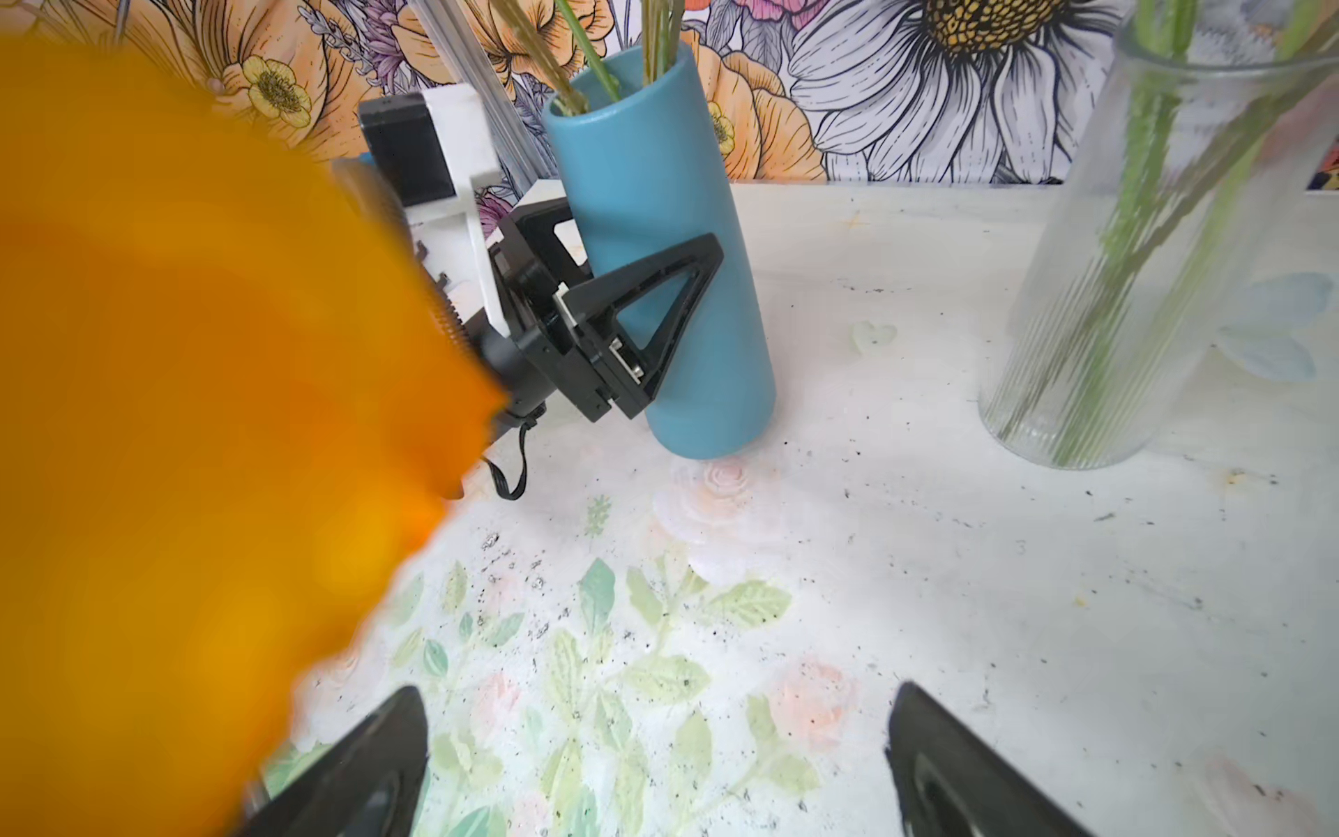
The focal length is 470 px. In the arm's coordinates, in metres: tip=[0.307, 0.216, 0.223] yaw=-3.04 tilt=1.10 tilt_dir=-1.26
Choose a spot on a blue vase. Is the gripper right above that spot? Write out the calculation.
Blue vase: pixel (639, 152)
Going straight down, the gripper lands at: (795, 755)
Error right in the picture ~ -0.003 m
Error up in the picture ~ 0.196 m
Picture right, in the arm's axes = (cos(yaw), sin(yaw)) = (cos(-3.04), sin(-3.04)) = (-0.995, -0.101)
Picture up, in the arm's axes = (-sin(yaw), cos(yaw)) = (0.101, -0.995)
Move = error right * picture right + error up * picture up = -0.003 * (-0.995, -0.101) + 0.196 * (0.101, -0.995) = (0.023, -0.195) m
Goal = tip + move = (0.307, 0.216) + (0.023, -0.195) = (0.330, 0.021) m
Length of the move = sqrt(0.023**2 + (-0.195)**2) = 0.196 m
Lined up (within 0.02 m)? 0.196 >= 0.02, so no
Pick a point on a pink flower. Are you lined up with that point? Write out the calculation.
Pink flower: pixel (816, 692)
Going straight down, the gripper lands at: (795, 755)
Error right in the picture ~ 0.016 m
Error up in the picture ~ 0.029 m
Picture right, in the arm's axes = (cos(yaw), sin(yaw)) = (cos(-3.04), sin(-3.04)) = (-0.995, -0.101)
Picture up, in the arm's axes = (-sin(yaw), cos(yaw)) = (0.101, -0.995)
Move = error right * picture right + error up * picture up = 0.016 * (-0.995, -0.101) + 0.029 * (0.101, -0.995) = (-0.013, -0.030) m
Goal = tip + move = (0.307, 0.216) + (-0.013, -0.030) = (0.294, 0.186) m
Length of the move = sqrt((-0.013)**2 + (-0.030)**2) = 0.033 m
Lined up (within 0.02 m)? 0.033 >= 0.02, so no
